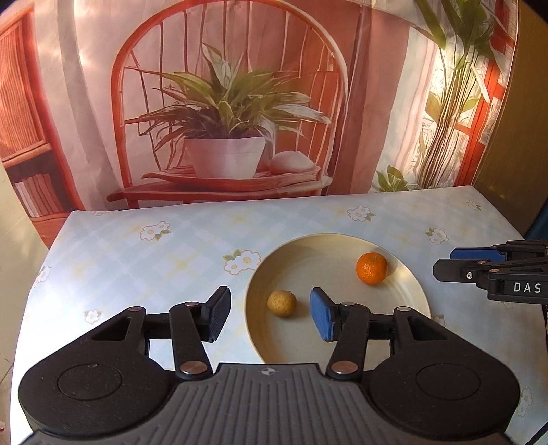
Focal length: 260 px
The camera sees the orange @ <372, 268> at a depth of 11 in.
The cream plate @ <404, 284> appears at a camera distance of 10 in.
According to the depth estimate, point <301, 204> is 16 in from the camera.
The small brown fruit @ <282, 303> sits 9 in from the camera.
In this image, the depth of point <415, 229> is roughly 14 in.
